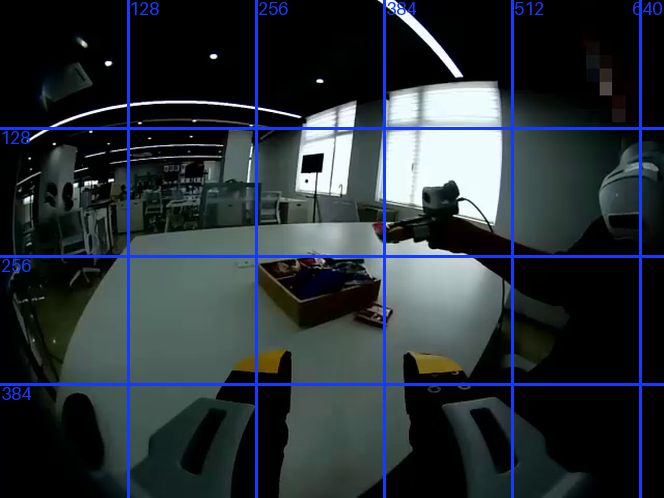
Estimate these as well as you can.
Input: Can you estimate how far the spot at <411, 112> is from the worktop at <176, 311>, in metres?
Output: Looks like 3.22m.
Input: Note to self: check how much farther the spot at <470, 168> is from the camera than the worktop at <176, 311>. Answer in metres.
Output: Roughly 1.75m.
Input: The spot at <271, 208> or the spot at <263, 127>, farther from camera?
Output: The spot at <263, 127> is further.
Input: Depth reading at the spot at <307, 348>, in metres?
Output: Looks like 0.30m.
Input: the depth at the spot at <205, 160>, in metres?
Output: About 4.75m.
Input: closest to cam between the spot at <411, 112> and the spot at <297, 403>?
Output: It's the spot at <297, 403>.
